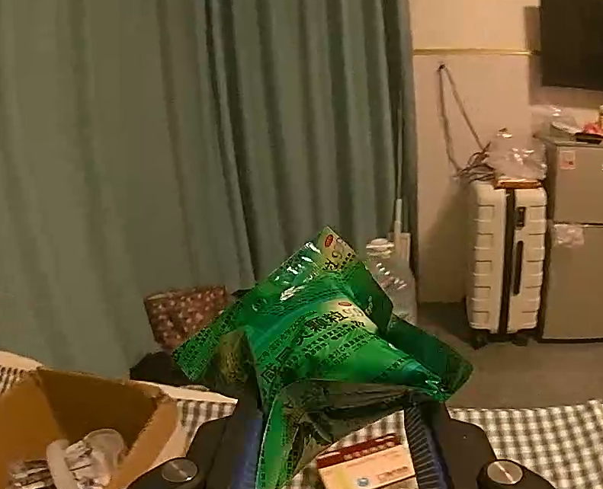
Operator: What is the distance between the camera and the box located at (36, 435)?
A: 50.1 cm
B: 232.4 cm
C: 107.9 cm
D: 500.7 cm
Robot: A
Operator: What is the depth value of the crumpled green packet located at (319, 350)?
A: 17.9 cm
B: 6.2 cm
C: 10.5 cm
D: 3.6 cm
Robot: C
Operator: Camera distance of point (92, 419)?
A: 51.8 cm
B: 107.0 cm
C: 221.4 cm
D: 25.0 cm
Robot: A
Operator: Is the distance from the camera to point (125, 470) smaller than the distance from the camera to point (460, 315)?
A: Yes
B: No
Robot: A
